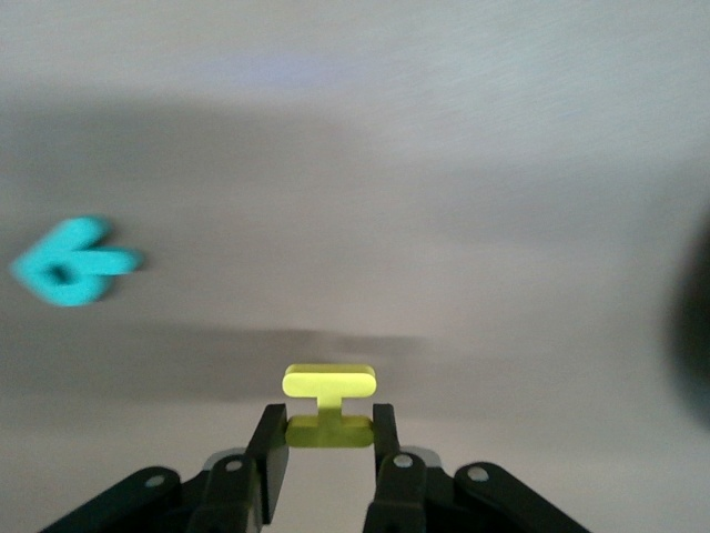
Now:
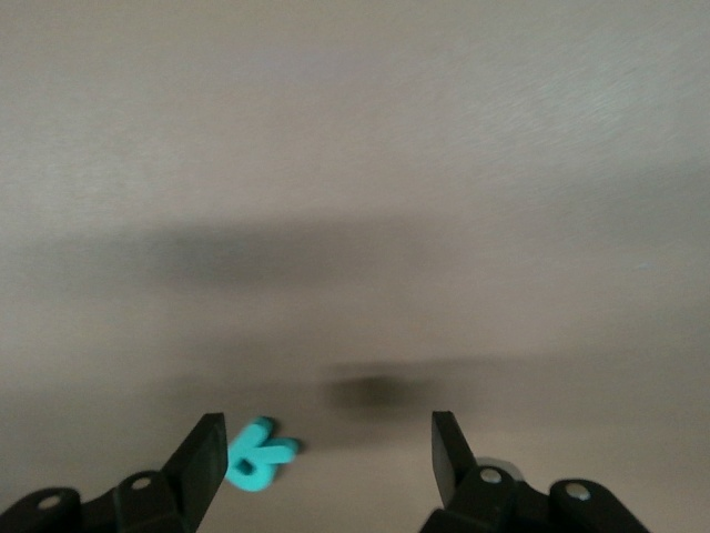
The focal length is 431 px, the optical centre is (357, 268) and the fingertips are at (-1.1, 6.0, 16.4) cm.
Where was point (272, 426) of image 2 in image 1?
[107, 230]
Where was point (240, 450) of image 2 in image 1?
[52, 251]
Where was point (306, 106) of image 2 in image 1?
out of view
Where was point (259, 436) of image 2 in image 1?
[85, 238]
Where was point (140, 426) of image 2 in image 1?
out of view
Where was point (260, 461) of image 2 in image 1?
[82, 270]
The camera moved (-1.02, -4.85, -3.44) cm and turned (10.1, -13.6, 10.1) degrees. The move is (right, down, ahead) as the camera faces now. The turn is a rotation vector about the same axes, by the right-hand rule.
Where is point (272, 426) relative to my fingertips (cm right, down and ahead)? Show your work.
In image 1: (107, 230)
Lens distortion: small
Corrected for the turn = (107, 230) rotated by (-10.1, 13.6, -10.1) degrees = (231, 338)
Shift in y = 338 − 426 = -88 px
Pixels from centre = 338 − 268 = 70 px
Depth = (focal length × move down − pixels from centre × move ahead) / shift = (431 × (-4.85) − 70 × (-3.44)) / (-88) = (-2090.35 − (-240.8)) / (-88) = -1849.55 / (-88) = 21.0 cm
Right of the camera = (x − centre x) × depth / focal length = (272 − 357) × 21.0 / 431 = -4.1 cm
Down from the camera = (y − centre y) × depth / focal length = (426 − 268) × 21.0 / 431 = 7.7 cm
From the fingertips = (right, down, depth) − fingertips = (-4.1, 7.7, 21.0) − (-1.1, 6.0, 16.4) = (-3.0, 1.7, 4.6) cm
Between the fingers? no
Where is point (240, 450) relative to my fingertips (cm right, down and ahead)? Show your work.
In image 1: (52, 251)
Lens distortion: small
Corrected for the turn = (52, 251) rotated by (-10.1, 13.6, -10.1) degrees = (189, 365)
Shift in y = 365 − 450 = -85 px
Pixels from centre = 365 − 268 = 97 px
Depth = (focal length × move down − pixels from centre × move ahead) / shift = (431 × (-4.85) − 97 × (-3.44)) / (-85) = (-2090.35 − (-333.68)) / (-85) = -1756.67 / (-85) = 20.7 cm
Right of the camera = (x − centre x) × depth / focal length = (240 − 357) × 20.7 / 431 = -5.6 cm
Down from the camera = (y − centre y) × depth / focal length = (450 − 268) × 20.7 / 431 = 8.7 cm
From the fingertips = (right, down, depth) − fingertips = (-5.6, 8.7, 20.7) − (-1.1, 6.0, 16.4) = (-4.5, 2.7, 4.3) cm
Between the fingers? no
